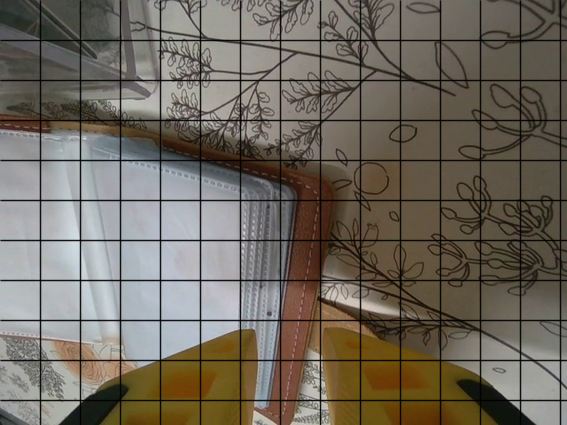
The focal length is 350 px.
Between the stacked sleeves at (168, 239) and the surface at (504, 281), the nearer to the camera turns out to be the surface at (504, 281).
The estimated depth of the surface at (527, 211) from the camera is 0.078 metres.
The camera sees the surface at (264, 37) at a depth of 0.088 metres.
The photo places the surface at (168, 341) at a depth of 0.129 metres.
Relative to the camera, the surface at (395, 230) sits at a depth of 0.093 metres.
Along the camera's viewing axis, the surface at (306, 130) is 0.092 metres out.
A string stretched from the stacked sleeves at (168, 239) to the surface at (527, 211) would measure 0.097 metres.
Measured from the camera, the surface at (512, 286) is 0.086 metres away.
